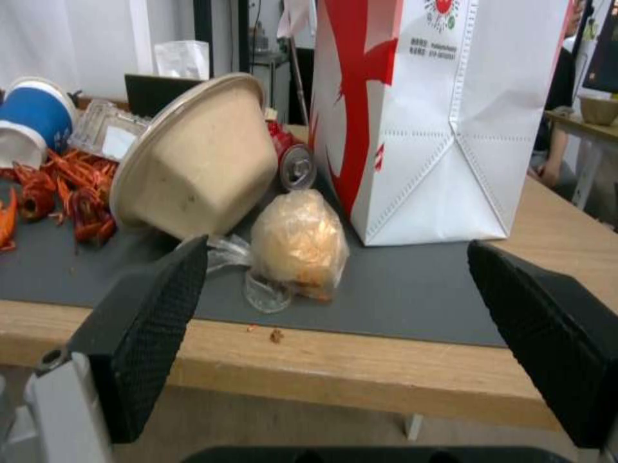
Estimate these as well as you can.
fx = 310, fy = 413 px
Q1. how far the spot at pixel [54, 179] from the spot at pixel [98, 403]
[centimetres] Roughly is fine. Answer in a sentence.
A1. Going straight from the spot at pixel [54, 179] to the spot at pixel [98, 403] covers 41 cm.

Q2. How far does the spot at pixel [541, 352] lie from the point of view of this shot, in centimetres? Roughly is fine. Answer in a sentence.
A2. From where the picture was taken, the spot at pixel [541, 352] is about 8 cm away.

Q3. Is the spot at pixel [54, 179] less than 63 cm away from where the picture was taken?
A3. yes

